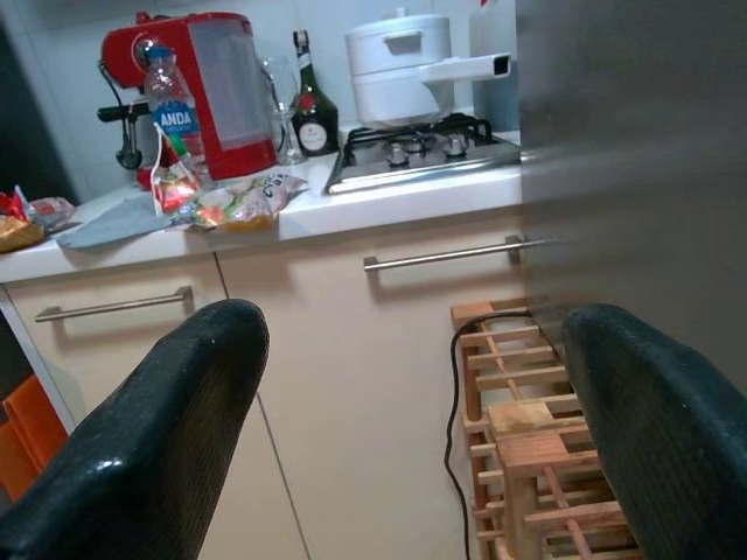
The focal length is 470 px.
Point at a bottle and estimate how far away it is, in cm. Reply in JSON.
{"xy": [167, 92], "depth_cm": 64.3}
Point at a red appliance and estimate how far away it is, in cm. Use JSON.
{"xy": [211, 43], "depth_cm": 80.4}
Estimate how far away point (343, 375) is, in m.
0.67
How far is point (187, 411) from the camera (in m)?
0.06
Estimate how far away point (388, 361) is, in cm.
65.7
